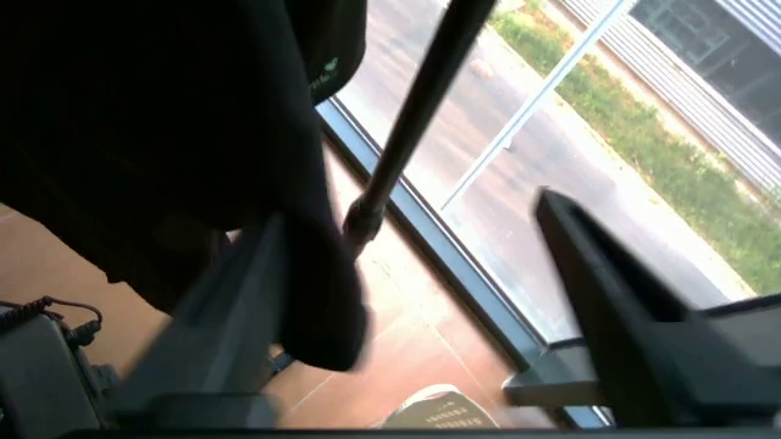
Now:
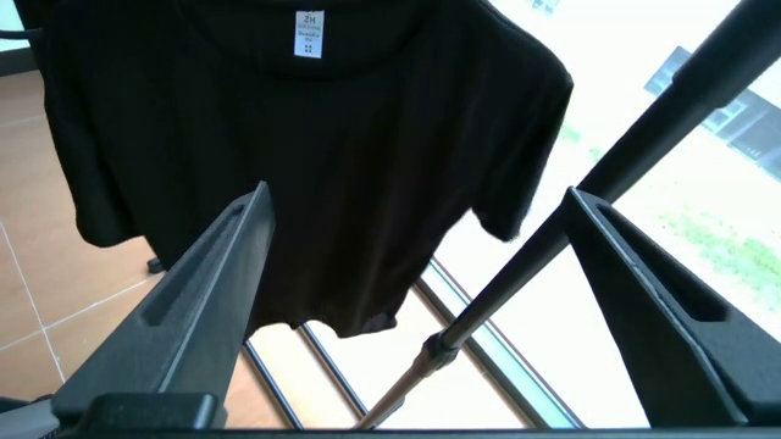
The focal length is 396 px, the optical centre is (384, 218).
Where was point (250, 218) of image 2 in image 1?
moved
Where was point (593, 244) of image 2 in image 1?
on the gripper
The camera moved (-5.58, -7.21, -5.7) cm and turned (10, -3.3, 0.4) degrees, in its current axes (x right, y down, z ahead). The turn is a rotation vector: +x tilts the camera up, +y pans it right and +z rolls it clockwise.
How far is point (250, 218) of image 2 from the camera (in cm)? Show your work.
Match in image 1: it moved, so can't triangulate
Depth by eye ≈ 12.3 cm
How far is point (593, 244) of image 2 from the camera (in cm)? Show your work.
Match in image 1: it moves with the camera, so can't triangulate
Depth by eye ≈ 12.6 cm
